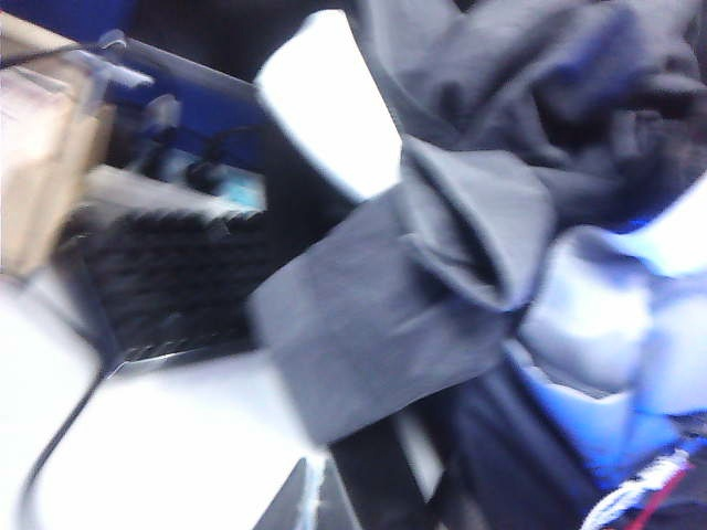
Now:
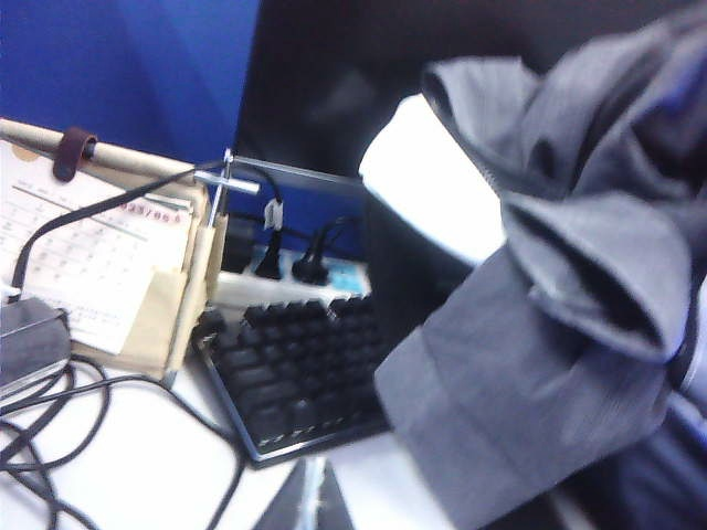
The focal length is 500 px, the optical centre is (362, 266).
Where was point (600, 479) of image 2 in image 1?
[445, 405]
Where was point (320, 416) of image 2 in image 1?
[195, 329]
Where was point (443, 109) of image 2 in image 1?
[361, 31]
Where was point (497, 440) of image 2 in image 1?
[358, 366]
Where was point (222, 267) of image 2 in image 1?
[105, 160]
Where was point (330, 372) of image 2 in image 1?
[211, 286]
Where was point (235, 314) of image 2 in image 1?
[116, 213]
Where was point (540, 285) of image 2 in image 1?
[415, 231]
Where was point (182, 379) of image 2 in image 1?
[48, 276]
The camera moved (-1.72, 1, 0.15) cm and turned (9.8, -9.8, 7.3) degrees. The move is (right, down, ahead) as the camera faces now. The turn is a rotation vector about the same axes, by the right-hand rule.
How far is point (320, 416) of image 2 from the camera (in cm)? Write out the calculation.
Match in image 1: (195, 329)
Lens distortion: small
Without the rotation = (195, 329) rotated by (-9.8, 9.8, -7.3) degrees = (296, 430)
Parallax in x = 296 - 320 = -24 px
Pixels from centre = 296 - 362 = -66 px
Depth = (focal length * move right - pixels from centre * move ahead) / parallax = (500 * (-1.72) - (-66) * 0.15) / (-24) = (-860 - (-9.9)) / (-24) = -850.1 / (-24) = 35.4 cm
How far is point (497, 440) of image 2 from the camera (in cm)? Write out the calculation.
Match in image 1: (358, 366)
Lens distortion: small
Without the rotation = (358, 366) rotated by (-9.8, 9.8, -7.3) degrees = (466, 455)
Parallax in x = 466 - 497 = -31 px
Pixels from centre = 466 - 362 = 104 px
Depth = (focal length * move right - pixels from centre * move ahead) / parallax = (500 * (-1.72) - 104 * 0.15) / (-31) = (-860 - 15.6) / (-31) = -875.6 / (-31) = 28.2 cm
